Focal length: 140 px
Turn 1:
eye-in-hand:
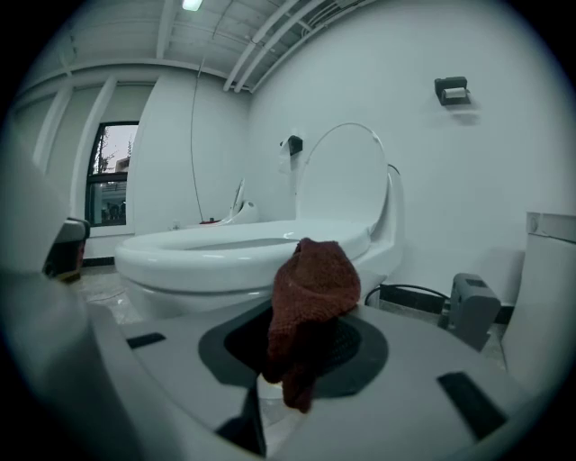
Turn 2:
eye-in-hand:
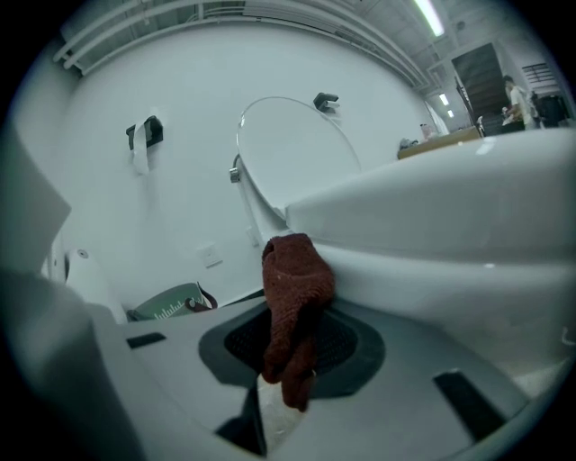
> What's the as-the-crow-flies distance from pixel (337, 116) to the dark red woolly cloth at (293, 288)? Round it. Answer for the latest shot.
My estimate is 119 centimetres.
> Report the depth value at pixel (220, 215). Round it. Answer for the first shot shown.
Roughly 167 centimetres from the viewpoint.
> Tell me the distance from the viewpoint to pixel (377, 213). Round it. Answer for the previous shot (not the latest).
Roughly 32 centimetres from the viewpoint.
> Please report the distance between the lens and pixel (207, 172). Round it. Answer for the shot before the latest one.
152 centimetres from the camera.
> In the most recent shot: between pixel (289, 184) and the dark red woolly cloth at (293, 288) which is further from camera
Probably pixel (289, 184).
